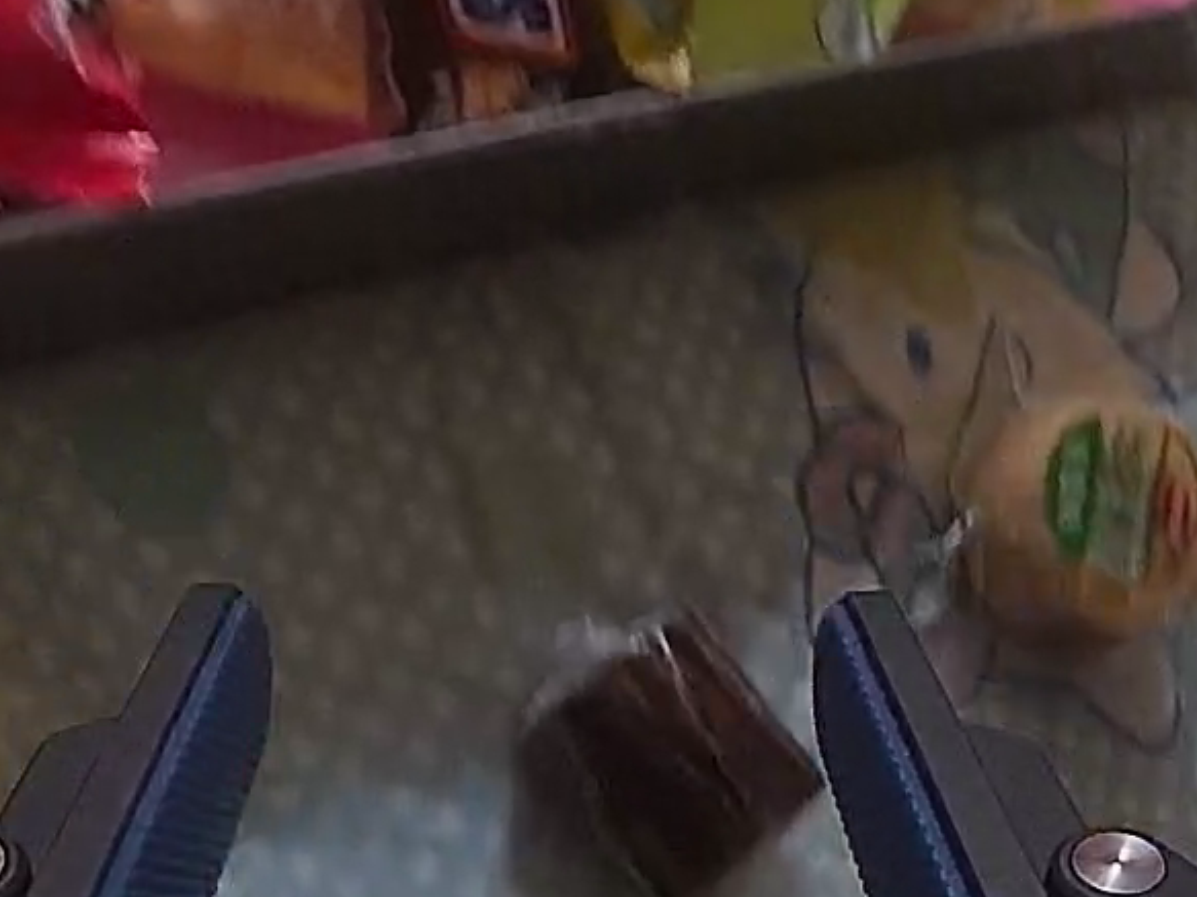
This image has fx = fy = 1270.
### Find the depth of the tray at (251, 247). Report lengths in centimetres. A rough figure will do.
14 cm

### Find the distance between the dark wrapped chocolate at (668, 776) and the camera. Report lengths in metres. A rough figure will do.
0.13 m

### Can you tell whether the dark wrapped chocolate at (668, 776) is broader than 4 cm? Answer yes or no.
no

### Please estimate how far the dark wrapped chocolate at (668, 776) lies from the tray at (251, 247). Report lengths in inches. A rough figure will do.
3 in

